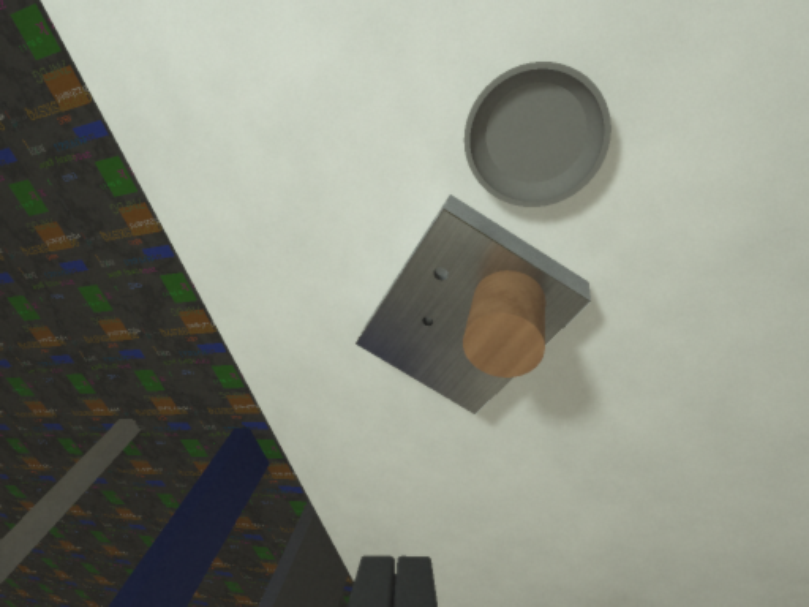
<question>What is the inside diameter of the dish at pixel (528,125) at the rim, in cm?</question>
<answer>Around 5.4 cm</answer>
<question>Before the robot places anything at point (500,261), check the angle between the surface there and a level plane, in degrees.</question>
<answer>Around 0 degrees</answer>
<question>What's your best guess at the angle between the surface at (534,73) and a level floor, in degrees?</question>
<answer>Around 50 degrees</answer>
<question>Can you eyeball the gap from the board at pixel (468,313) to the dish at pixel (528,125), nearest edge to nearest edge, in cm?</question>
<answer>Around 1.4 cm</answer>
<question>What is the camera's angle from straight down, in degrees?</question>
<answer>Around 36 degrees</answer>
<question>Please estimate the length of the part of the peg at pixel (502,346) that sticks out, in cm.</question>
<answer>Around 3.6 cm</answer>
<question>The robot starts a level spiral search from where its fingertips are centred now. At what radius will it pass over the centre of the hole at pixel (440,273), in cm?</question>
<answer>Around 2.0 cm</answer>
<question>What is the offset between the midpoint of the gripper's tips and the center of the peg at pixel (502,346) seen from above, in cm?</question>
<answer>Around 2.1 cm</answer>
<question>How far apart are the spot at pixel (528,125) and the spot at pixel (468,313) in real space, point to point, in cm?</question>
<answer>Around 9.3 cm</answer>
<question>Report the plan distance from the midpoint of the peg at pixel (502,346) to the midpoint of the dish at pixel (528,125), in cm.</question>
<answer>Around 7.6 cm</answer>
